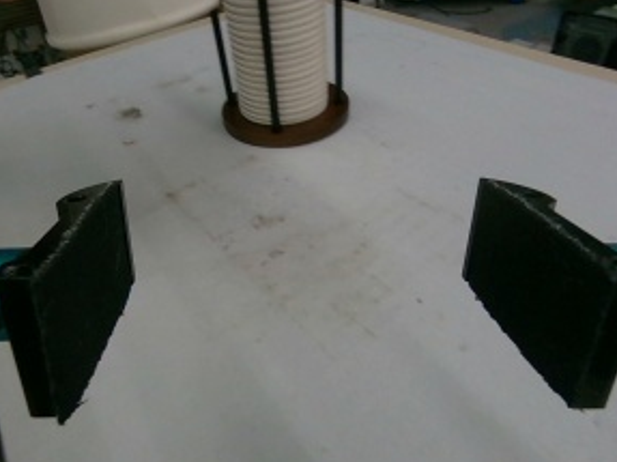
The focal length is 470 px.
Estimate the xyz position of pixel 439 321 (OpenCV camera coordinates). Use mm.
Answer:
(63, 44, 234)

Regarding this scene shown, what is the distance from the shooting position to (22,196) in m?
0.325

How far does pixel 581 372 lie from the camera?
0.081m

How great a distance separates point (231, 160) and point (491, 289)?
270 mm

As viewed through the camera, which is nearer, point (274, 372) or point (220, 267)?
point (274, 372)

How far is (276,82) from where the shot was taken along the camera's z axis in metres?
0.335

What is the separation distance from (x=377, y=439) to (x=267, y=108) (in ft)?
0.812

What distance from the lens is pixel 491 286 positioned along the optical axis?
4.22 inches

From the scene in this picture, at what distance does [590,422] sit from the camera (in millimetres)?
195

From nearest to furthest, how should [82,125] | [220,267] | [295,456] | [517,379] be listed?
[295,456] → [517,379] → [220,267] → [82,125]

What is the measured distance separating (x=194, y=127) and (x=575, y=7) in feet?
4.788

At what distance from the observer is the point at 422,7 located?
276.1 cm

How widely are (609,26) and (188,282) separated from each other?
5.039 ft

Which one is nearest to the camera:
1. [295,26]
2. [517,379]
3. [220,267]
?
[517,379]

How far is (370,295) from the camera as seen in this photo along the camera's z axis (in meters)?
0.247

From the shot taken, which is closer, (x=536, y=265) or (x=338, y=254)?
(x=536, y=265)

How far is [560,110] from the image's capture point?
1.266 feet

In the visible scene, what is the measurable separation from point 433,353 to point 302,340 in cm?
6.0

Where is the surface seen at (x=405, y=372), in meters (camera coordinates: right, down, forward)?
(0.042, 0.063, 0.212)

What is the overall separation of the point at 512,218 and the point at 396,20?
0.533m

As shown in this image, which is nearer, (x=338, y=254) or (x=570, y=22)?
(x=338, y=254)

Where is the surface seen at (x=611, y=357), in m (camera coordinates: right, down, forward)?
(0.048, 0.020, 0.079)

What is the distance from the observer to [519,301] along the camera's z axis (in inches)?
3.82
